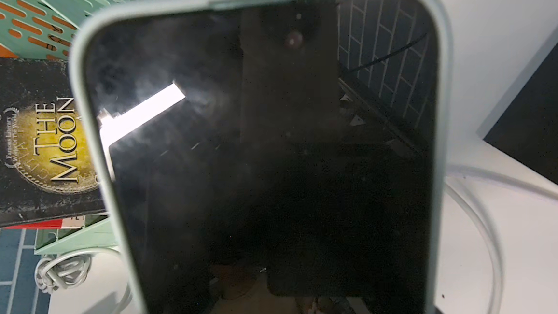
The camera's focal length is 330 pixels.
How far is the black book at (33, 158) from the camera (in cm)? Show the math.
Physical span: about 15.0 cm
Opposite edges: (31, 60), (35, 221)
Apparent span = sqrt((35 - 31)^2 + (221 - 60)^2) = 161 px
Depth = focal length * physical span / apparent span = 330 * 15.0 / 161 = 30.7 cm
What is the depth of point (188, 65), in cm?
6.2
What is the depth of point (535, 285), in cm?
20.1
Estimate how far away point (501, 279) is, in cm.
21.1
